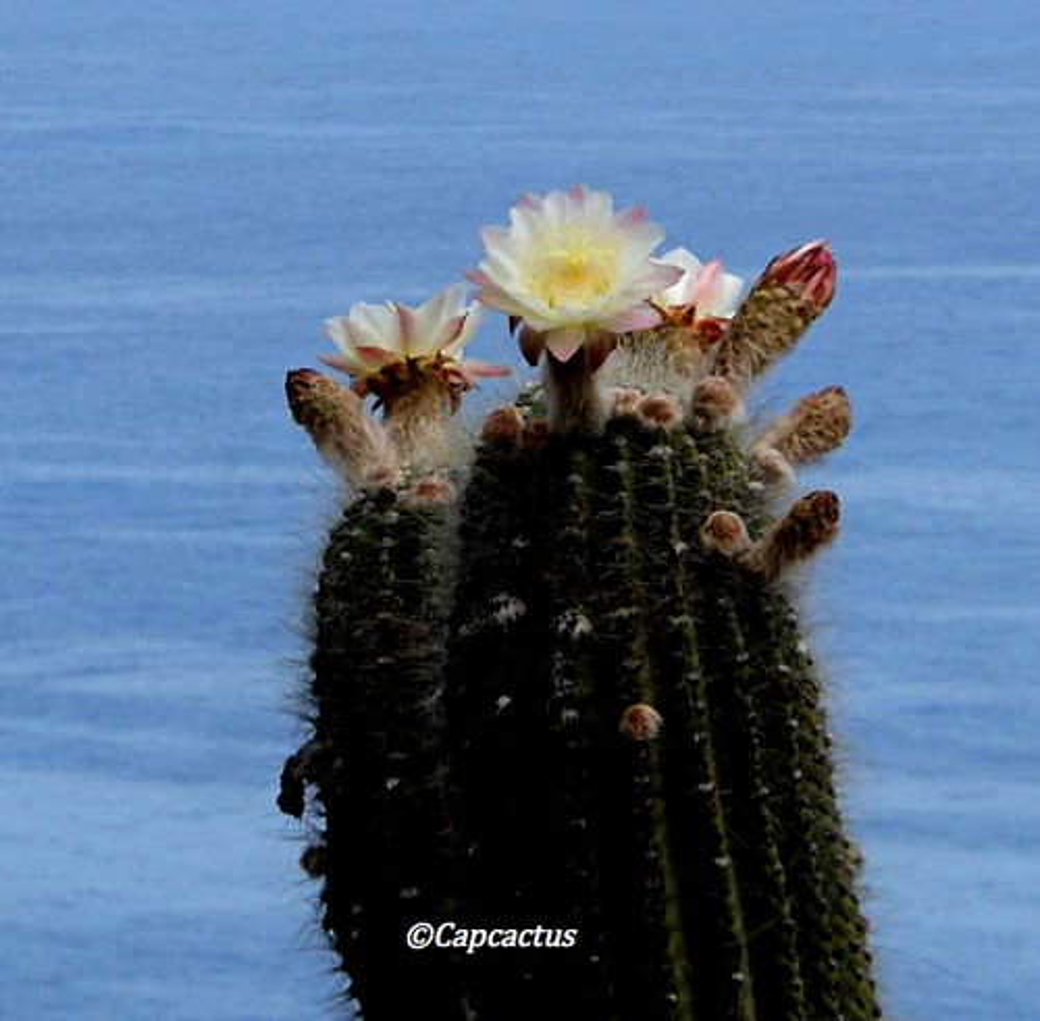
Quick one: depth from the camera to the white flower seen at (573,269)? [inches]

77.7

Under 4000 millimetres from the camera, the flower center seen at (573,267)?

yes

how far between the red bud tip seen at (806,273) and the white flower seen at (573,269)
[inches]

6.5

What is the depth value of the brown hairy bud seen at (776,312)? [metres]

2.058

